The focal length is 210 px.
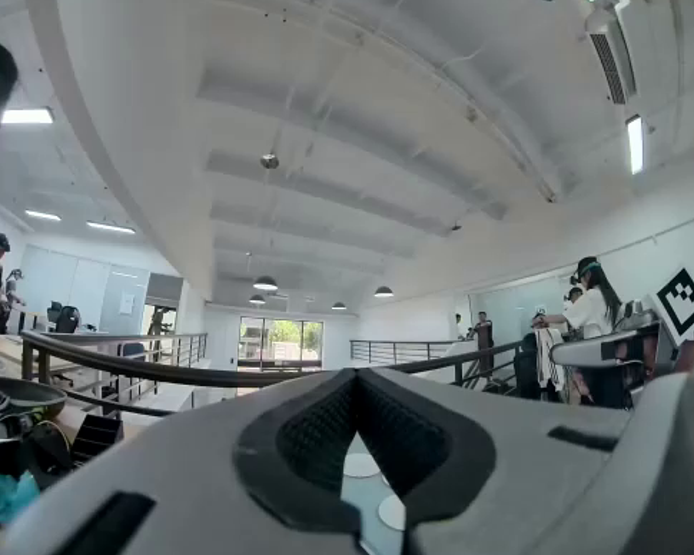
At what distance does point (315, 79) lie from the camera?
1793 millimetres

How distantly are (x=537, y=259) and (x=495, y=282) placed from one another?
1.05m

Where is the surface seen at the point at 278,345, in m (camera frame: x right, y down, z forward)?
(-2.212, 2.211, 6.711)

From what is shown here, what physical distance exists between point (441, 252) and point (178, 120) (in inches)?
235.49

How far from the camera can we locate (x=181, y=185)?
232.4 cm

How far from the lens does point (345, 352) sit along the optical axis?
6993 mm

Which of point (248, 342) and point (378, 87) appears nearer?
point (378, 87)

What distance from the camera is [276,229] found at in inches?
189.75

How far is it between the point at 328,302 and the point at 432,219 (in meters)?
4.23

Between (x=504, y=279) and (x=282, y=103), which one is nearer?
(x=282, y=103)

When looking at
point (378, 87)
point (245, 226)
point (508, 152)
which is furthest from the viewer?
point (245, 226)

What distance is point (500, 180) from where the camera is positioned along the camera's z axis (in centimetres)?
315.4

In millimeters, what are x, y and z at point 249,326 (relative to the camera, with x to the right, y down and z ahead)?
(-3088, 1594, 6518)

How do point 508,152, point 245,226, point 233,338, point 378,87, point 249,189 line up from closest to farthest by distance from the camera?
point 378,87 → point 508,152 → point 249,189 → point 245,226 → point 233,338

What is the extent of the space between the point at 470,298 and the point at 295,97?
20.726 ft

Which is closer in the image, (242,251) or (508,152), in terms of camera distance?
(508,152)

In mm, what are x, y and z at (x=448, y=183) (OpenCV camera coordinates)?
(1748, -1602, 3303)

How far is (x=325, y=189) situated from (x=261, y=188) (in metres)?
1.21

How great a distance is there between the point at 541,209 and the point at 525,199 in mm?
403

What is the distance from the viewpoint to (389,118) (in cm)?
227.4

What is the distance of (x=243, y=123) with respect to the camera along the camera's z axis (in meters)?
2.34

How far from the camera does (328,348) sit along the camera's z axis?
684.5 centimetres

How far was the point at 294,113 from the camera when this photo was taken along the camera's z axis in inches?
84.64
